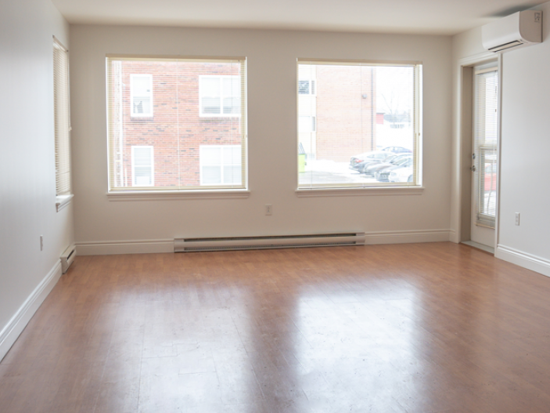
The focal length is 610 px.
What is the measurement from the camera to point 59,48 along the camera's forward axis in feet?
19.6

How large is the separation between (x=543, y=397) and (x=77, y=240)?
5.17 metres

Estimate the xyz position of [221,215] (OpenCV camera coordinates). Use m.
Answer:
(-0.58, 0.10, 6.76)

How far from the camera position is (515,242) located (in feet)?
18.8

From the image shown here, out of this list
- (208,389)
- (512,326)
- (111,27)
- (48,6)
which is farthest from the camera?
(111,27)

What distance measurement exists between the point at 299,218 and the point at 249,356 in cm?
367

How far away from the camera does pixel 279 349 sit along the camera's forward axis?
3418mm

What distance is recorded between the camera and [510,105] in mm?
5720

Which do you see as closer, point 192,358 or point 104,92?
point 192,358

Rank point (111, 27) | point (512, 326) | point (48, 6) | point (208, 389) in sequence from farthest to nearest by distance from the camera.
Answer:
point (111, 27), point (48, 6), point (512, 326), point (208, 389)

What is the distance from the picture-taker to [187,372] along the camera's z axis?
309cm

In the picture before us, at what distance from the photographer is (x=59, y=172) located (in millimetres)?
5757

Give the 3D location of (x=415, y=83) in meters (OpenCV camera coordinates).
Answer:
(1.65, -1.44, 7.06)

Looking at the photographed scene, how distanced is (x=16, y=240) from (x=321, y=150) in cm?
380

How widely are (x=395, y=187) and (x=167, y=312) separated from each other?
3641 millimetres

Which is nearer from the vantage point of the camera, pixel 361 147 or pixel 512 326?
pixel 512 326

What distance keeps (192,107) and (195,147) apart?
0.43 metres

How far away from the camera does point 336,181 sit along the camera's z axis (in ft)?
23.0

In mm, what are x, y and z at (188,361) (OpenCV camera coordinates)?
(-453, 815, 3252)

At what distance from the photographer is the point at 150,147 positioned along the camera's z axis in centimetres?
669

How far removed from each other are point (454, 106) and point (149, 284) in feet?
13.3

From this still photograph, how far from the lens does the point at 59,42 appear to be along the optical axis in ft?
18.8

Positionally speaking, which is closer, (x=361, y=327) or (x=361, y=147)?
(x=361, y=327)
